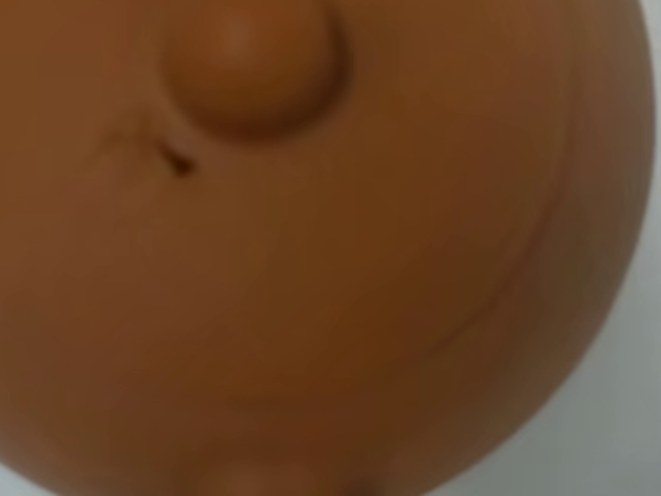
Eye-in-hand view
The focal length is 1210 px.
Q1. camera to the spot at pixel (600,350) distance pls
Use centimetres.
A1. approximately 31.8 centimetres

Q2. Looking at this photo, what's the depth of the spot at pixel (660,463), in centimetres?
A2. approximately 30.9 centimetres

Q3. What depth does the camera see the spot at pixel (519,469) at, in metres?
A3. approximately 0.298 metres

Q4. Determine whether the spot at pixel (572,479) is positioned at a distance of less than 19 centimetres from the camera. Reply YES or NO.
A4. NO

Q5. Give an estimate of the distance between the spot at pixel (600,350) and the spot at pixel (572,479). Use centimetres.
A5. approximately 3.6 centimetres

